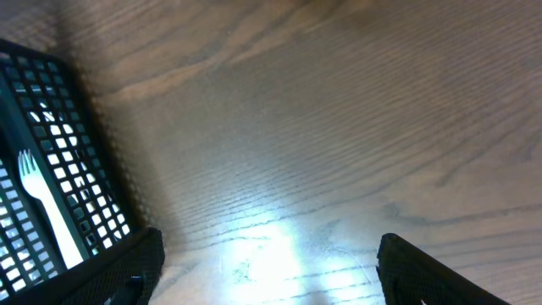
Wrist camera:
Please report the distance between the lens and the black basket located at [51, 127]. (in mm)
229mm
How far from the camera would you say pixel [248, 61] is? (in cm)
26.0cm
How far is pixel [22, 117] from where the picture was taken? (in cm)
20.1cm
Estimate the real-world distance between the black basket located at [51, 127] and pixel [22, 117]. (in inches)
1.1in
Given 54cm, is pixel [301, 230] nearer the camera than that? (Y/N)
Y
